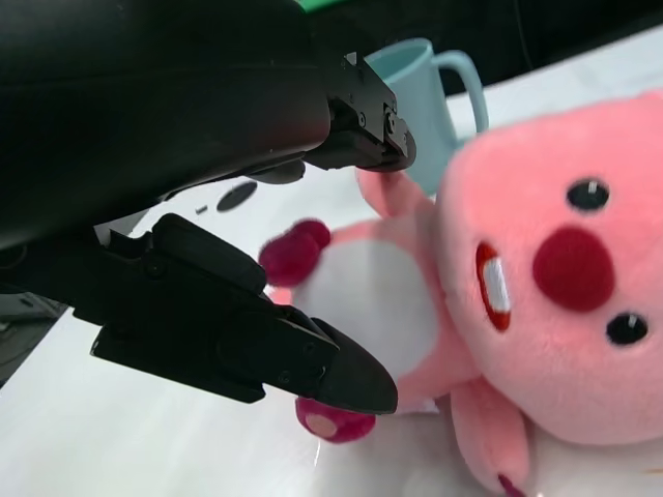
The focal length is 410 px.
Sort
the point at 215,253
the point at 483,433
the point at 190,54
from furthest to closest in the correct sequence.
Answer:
the point at 483,433, the point at 215,253, the point at 190,54

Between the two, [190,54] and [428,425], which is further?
[428,425]

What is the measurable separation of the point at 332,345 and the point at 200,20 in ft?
0.251

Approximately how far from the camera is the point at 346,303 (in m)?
0.159

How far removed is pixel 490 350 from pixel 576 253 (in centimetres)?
3.7

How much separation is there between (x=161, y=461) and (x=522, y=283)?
0.789ft

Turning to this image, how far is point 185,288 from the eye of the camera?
0.087 meters

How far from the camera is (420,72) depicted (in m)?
0.276

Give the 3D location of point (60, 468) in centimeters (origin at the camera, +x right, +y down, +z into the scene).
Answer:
(-19.3, 15.3, 28.3)

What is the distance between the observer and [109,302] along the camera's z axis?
0.080 meters

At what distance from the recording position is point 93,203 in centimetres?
6.2

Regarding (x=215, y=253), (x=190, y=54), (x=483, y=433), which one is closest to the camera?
(x=190, y=54)

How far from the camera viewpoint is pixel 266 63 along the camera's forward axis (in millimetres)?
75

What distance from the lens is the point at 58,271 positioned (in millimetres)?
75

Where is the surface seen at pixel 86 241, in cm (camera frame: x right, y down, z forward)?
(-4.7, -0.1, 7.7)

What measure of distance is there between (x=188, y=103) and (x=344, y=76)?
2.39 inches

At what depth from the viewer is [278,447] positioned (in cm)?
22.1

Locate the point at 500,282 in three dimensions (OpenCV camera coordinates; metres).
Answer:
(0.047, 0.010, 0.118)

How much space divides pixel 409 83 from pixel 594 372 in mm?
220

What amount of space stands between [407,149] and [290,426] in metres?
0.165

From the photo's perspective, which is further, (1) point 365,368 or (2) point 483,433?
(2) point 483,433

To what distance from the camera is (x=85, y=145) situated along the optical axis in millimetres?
56

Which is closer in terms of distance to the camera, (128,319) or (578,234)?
(128,319)
